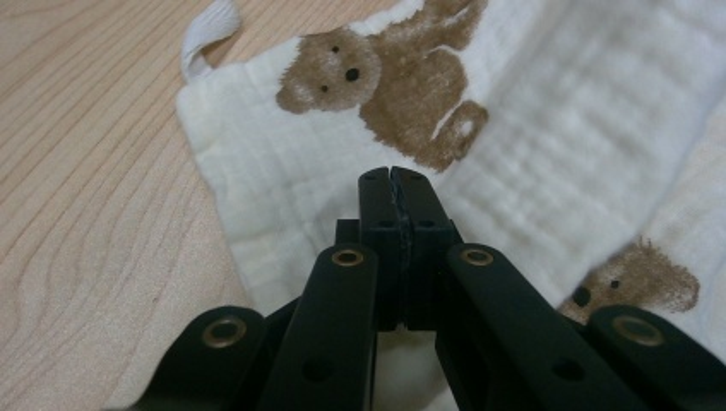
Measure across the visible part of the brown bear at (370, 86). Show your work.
Real size ≈ 6.3 cm
Opposite edges: (281, 88), (466, 85)
Apparent size = sqrt((466 - 281)^2 + (88 - 85)^2) = 185 px
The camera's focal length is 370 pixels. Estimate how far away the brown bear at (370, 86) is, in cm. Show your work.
Depth = focal length * real size / apparent size = 370 * 6.3 / 185 = 12.6 cm
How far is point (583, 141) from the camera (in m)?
0.102
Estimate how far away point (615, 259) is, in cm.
10.7
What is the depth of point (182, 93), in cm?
12.2
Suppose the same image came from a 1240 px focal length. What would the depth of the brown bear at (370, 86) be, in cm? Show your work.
Depth = focal length * real size / apparent size = 1240 * 6.3 / 185 = 42.2 cm
